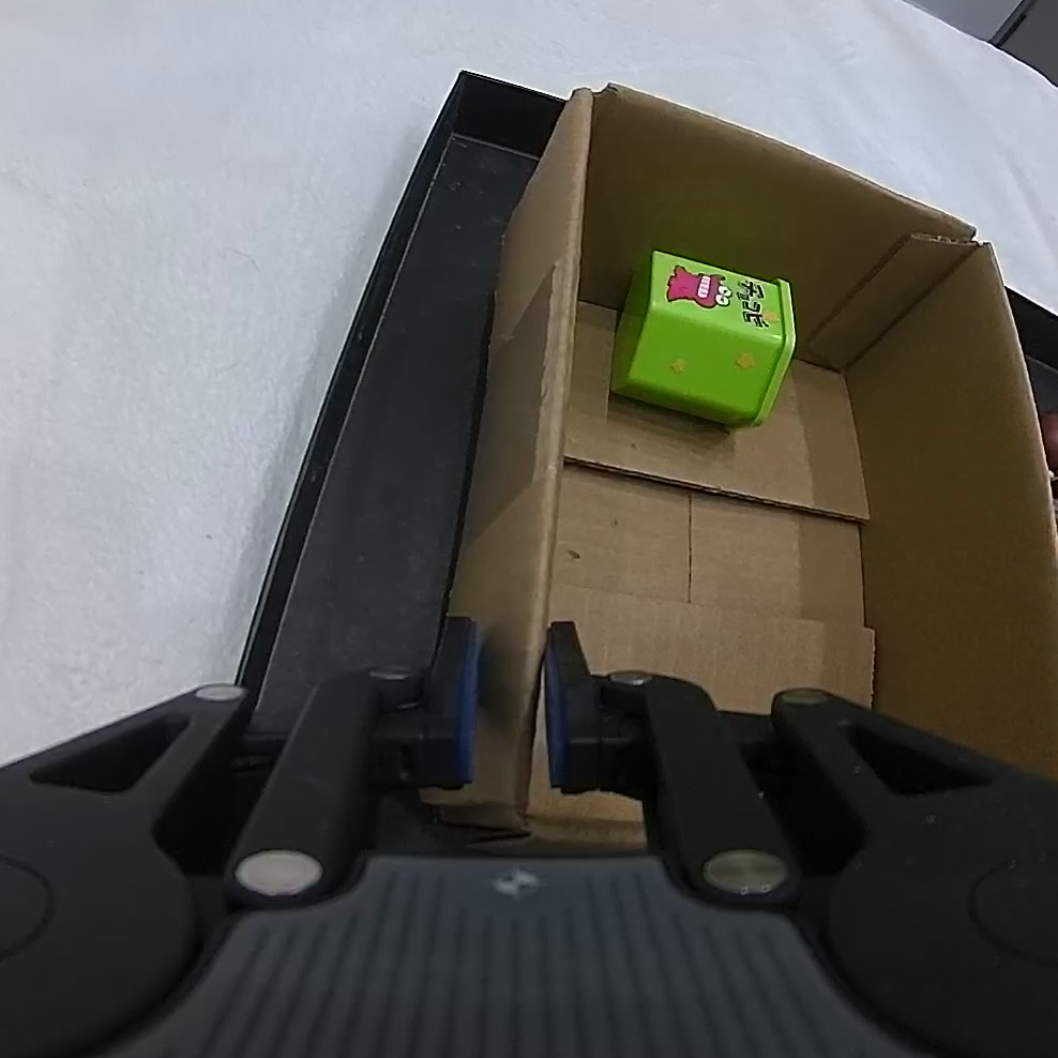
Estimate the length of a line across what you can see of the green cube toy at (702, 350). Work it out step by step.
Real size ≈ 5.1 cm
Endpoints: (686, 415), (723, 267)
Apparent size = √((723 - 686)² + (415 - 267)²) = 153 px
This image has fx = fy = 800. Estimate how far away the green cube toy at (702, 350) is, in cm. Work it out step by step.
Distance from the camera = focal length × real size / apparent size = 800 × 5.1 / 153 = 26.7 cm
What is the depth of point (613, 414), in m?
0.271
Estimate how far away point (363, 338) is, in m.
0.268
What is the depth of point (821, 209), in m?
0.244
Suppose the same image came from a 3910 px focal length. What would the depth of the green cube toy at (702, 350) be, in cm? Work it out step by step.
Distance from the camera = focal length × real size / apparent size = 3910 × 5.1 / 153 = 130.3 cm
